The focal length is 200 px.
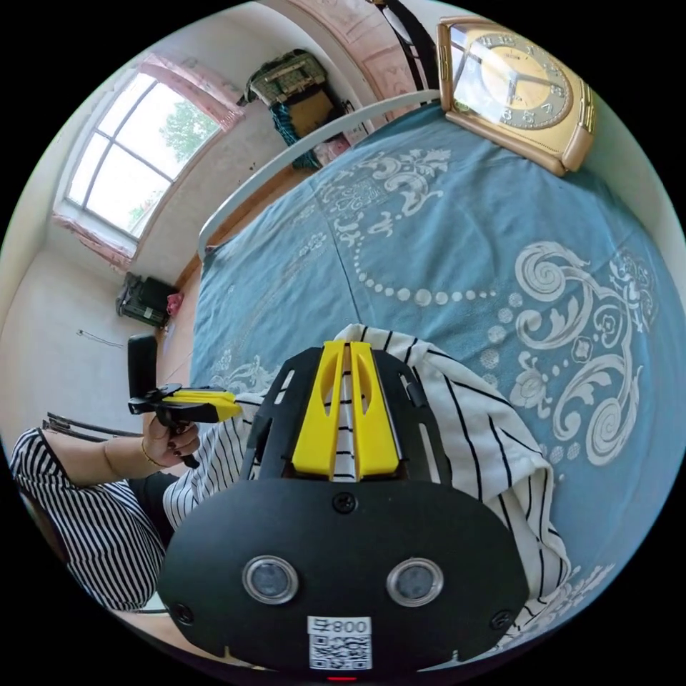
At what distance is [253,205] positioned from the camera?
239.1 centimetres

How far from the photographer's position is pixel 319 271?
347mm

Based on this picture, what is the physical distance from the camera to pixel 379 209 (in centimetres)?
32.6

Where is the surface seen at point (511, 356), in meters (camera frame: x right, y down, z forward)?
(0.184, 0.010, 0.177)

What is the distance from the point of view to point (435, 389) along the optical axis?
7.83 inches

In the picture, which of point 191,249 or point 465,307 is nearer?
point 465,307

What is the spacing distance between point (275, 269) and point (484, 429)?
47.4cm

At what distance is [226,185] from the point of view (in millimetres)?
2040

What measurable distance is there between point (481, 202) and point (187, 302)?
3.918 meters

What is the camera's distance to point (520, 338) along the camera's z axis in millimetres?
174

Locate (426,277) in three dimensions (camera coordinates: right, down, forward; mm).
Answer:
(110, -95, 249)

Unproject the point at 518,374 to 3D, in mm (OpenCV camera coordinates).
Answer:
(189, 29, 168)

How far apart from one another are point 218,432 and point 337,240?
460 mm

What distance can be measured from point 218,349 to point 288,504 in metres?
0.513

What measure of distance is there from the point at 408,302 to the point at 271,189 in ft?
10.552

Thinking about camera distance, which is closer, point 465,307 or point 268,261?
point 465,307

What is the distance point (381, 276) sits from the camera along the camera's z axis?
28.4cm

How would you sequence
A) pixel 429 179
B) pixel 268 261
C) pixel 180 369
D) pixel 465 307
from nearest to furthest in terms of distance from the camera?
pixel 465 307 → pixel 429 179 → pixel 268 261 → pixel 180 369

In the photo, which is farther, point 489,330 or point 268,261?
point 268,261

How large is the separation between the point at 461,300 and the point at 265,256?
46.1 centimetres

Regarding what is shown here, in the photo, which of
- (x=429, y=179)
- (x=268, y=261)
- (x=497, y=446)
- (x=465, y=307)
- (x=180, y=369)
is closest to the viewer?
(x=497, y=446)

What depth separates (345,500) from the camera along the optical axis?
4.7 cm

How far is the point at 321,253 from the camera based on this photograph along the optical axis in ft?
1.182
